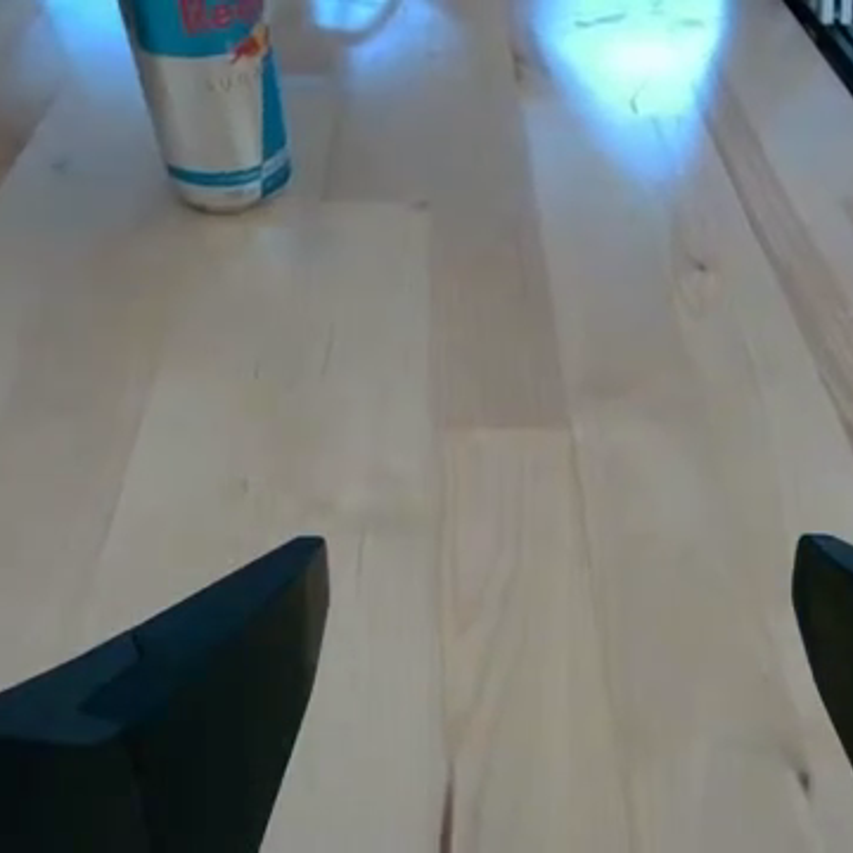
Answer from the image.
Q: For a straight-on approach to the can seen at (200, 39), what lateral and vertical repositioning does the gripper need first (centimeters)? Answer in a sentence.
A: Aligning the claw with the can in the gripper frame takes 11.1 cm left and 9.6 cm up.
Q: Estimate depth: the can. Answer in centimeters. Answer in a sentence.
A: From the lens, the can is about 27.5 cm away.
